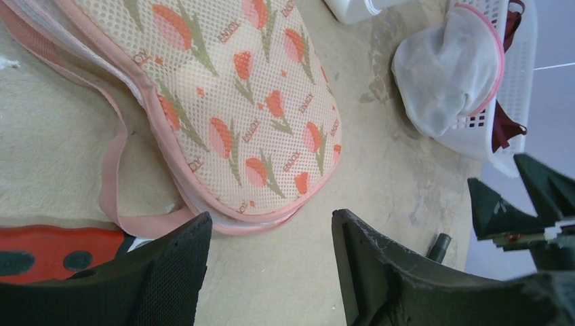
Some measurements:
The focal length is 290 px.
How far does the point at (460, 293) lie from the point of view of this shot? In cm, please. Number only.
4.6
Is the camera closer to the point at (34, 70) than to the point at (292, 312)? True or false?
true
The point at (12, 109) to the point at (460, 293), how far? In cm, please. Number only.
22.2
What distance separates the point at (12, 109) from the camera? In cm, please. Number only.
16.1
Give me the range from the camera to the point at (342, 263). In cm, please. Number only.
13.4
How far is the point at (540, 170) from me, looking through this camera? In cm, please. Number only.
30.4
